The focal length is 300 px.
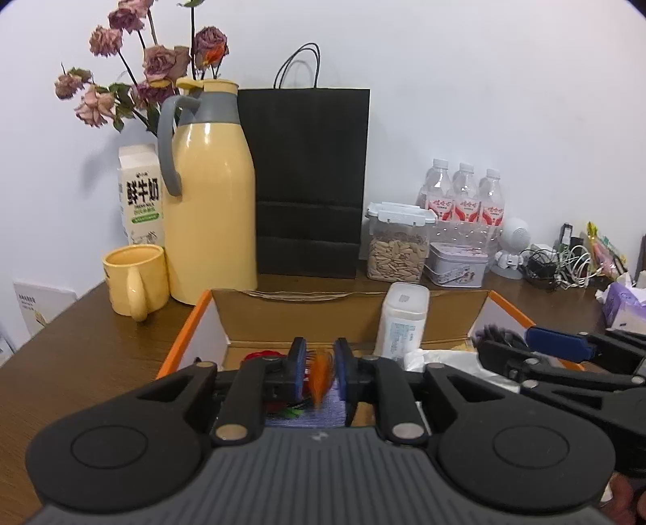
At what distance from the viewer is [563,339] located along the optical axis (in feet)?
0.481

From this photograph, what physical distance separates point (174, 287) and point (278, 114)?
0.321 metres

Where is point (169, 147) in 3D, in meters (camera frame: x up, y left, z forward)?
(0.141, 0.174, 0.296)

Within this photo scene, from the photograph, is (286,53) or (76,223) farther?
(76,223)

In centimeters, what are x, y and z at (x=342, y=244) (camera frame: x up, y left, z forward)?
(4.3, -3.8, 51.1)

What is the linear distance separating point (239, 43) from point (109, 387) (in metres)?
0.635

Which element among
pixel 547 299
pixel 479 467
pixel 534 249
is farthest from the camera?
pixel 534 249

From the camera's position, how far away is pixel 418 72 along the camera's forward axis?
19.48 inches

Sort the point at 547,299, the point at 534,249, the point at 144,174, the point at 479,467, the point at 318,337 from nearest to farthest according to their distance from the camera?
1. the point at 479,467
2. the point at 318,337
3. the point at 144,174
4. the point at 547,299
5. the point at 534,249

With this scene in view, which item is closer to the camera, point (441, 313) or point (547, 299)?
point (441, 313)

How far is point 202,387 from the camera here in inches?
3.05

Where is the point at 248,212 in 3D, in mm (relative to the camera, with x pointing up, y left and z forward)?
(81, 101, 409)

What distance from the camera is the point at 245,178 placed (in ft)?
1.277

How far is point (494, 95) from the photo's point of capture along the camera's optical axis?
499 millimetres

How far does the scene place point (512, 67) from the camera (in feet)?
1.529

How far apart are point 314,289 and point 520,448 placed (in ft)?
1.446

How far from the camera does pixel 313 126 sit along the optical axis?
45.2 cm

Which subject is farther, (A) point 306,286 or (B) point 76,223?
(B) point 76,223

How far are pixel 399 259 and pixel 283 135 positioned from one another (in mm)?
285

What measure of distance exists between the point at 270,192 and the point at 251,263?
133mm

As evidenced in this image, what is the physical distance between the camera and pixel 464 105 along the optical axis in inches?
20.29

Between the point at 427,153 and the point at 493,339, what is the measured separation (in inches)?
19.55

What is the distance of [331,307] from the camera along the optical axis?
0.313 metres
